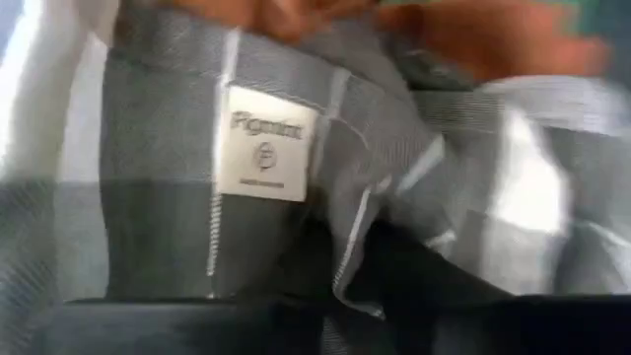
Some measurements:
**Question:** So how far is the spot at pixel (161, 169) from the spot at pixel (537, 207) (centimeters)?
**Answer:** 11.6cm

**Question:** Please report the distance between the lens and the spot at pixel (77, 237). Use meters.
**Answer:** 0.086m

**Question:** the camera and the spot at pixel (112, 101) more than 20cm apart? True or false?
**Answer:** false

